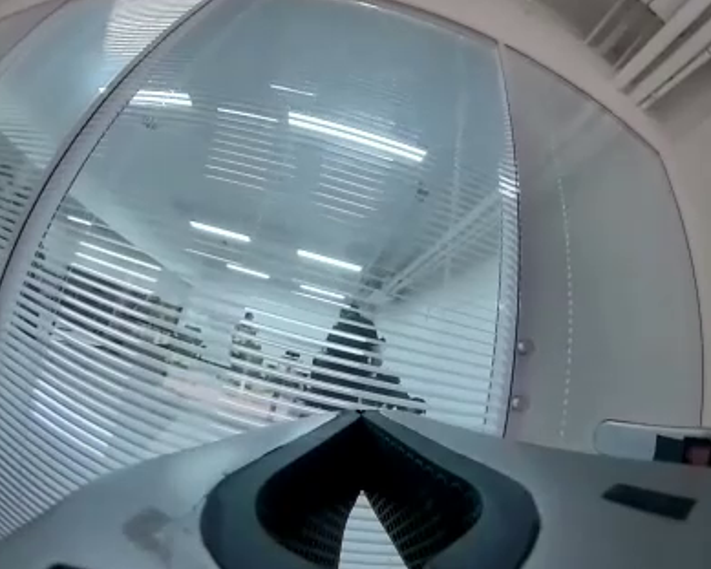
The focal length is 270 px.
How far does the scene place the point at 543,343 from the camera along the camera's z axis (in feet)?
1.73

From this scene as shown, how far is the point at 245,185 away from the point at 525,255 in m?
0.59

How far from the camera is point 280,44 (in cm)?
59.7

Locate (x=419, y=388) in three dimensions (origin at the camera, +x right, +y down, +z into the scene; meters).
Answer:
(0.112, 0.183, 0.461)

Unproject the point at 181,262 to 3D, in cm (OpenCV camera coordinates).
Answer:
(-30.1, -3.7, 43.1)

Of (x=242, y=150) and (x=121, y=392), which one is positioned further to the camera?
(x=242, y=150)

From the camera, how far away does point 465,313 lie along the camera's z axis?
51.3cm

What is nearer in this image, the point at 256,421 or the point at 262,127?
the point at 256,421

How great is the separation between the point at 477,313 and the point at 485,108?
1.958ft

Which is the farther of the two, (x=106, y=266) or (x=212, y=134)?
(x=212, y=134)

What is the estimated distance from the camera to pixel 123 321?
387 mm

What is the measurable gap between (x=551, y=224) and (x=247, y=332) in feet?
2.41

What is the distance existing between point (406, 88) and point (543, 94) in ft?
1.95

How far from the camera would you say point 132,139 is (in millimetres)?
459

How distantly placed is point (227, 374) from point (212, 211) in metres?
0.29

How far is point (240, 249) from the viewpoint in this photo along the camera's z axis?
17.93 inches

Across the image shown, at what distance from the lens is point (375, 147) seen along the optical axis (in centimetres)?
56.0

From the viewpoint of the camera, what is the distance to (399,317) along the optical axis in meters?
0.48

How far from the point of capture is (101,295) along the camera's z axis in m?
0.39

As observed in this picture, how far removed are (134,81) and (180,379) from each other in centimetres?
74.3

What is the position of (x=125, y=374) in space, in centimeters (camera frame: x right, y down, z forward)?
(-38.2, 15.3, 37.0)
